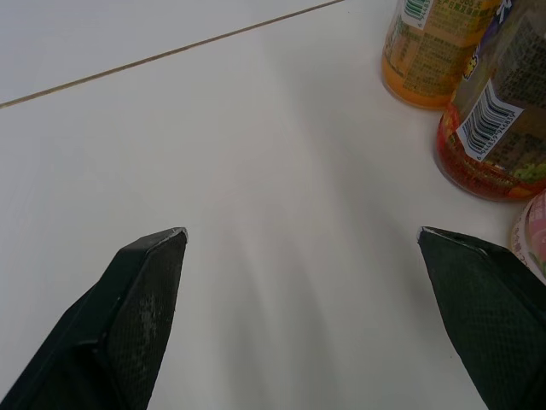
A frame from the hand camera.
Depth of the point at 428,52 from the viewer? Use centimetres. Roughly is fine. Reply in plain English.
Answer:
The point at 428,52 is at a depth of 18 cm.
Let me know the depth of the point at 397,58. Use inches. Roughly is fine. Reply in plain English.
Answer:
Along the camera's viewing axis, the point at 397,58 is 8 in out.
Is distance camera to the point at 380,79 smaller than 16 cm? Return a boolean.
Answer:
False
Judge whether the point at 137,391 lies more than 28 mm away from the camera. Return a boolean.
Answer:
True
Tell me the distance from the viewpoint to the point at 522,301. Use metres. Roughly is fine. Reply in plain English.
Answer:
From the lens, the point at 522,301 is about 0.06 m away.
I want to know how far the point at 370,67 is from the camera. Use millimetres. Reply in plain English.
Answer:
The point at 370,67 sits 224 mm from the camera.
